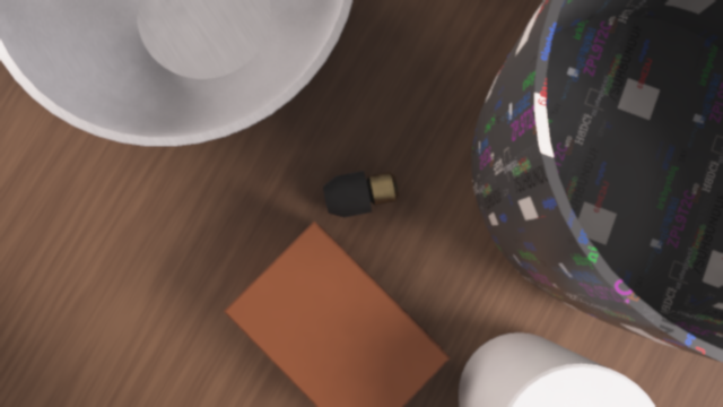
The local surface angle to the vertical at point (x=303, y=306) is 90°.
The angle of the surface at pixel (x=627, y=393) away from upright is 90°.
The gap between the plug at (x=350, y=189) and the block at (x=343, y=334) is 0.7 cm.
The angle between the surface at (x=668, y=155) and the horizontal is 0°.
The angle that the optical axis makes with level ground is 85°.
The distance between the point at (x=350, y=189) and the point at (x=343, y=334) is 6.6 cm.
